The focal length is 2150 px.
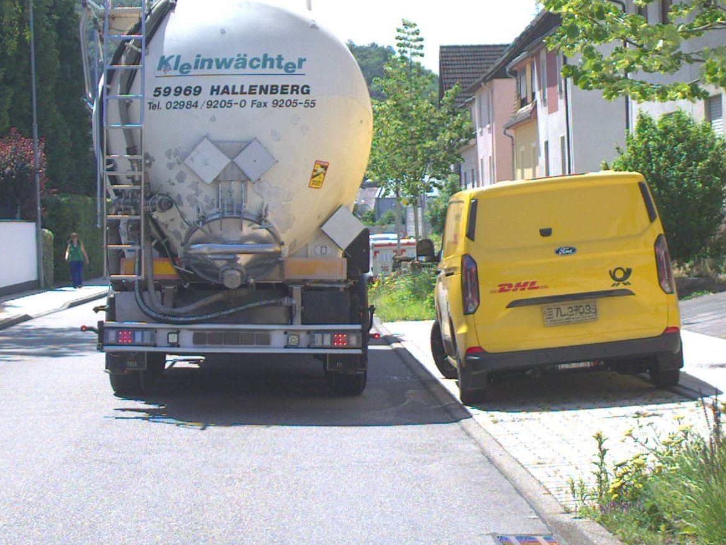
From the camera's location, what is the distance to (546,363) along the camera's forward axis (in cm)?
1844

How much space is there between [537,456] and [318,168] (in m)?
4.41

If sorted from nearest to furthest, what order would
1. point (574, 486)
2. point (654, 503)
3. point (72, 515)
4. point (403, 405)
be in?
point (654, 503)
point (72, 515)
point (574, 486)
point (403, 405)

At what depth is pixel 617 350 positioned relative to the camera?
60.5 ft

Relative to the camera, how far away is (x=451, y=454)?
1551 centimetres

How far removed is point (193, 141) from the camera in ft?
60.3

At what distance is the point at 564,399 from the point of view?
1913 centimetres

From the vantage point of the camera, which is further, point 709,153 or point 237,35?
point 709,153

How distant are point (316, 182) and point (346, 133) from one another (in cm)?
50

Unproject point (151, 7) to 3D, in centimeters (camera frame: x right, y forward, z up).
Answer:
(-184, 1861, 229)

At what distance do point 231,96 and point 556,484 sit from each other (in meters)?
6.27

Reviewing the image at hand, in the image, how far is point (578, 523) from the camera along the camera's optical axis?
11220mm

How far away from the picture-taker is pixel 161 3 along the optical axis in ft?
61.0

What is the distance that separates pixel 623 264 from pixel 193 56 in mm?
4083

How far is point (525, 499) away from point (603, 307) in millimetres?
5856

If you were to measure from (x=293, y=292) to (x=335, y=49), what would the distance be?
217cm

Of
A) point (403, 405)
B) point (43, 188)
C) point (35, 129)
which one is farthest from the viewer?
point (35, 129)

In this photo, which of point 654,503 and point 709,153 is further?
point 709,153

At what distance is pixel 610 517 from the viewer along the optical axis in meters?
10.9

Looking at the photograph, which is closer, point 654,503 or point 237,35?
point 654,503

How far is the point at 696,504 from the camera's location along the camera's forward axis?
1008 cm

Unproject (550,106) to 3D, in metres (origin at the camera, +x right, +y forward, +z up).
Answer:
(6.17, 71.25, 5.44)

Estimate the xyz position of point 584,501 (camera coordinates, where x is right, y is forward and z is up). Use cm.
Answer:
(126, 1231, -129)
